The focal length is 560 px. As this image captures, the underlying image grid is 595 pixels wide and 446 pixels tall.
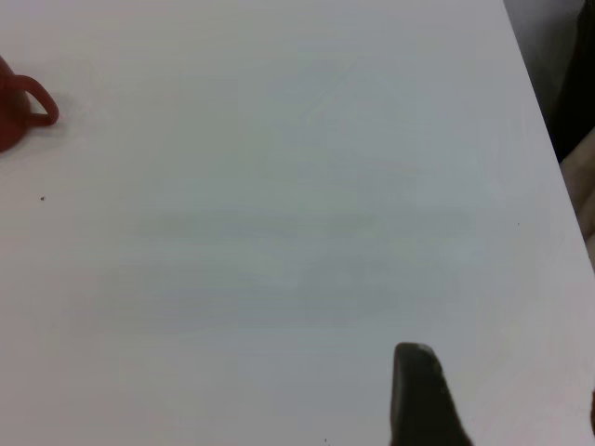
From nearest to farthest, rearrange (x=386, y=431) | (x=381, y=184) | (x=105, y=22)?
(x=386, y=431) → (x=381, y=184) → (x=105, y=22)

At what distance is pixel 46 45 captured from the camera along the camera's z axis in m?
0.622

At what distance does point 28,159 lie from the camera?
54.3 cm

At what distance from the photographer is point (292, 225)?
0.500 metres

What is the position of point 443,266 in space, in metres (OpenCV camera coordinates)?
(0.127, 0.032, 0.477)

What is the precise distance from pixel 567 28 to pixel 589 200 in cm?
47.1

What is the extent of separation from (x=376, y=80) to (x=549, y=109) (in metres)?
0.705

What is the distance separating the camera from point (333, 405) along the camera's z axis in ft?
1.375

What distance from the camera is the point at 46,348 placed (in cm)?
44.6

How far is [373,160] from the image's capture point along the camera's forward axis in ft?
1.756

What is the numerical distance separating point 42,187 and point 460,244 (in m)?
0.380

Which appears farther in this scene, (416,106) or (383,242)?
(416,106)

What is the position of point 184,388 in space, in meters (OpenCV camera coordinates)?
(-0.081, 0.121, 0.428)

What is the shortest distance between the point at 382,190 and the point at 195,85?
0.227 meters

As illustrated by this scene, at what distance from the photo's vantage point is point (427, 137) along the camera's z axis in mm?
548

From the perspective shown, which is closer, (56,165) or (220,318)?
(220,318)

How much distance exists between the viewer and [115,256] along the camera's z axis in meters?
0.487

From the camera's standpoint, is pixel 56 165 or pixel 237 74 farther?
pixel 237 74

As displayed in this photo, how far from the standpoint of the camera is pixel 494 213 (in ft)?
1.649

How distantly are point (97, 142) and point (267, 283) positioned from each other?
22.7 centimetres

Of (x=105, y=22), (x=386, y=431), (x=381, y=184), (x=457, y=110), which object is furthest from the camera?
(x=105, y=22)

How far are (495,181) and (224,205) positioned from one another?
0.813ft

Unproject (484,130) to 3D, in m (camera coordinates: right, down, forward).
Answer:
(0.186, -0.094, 0.551)
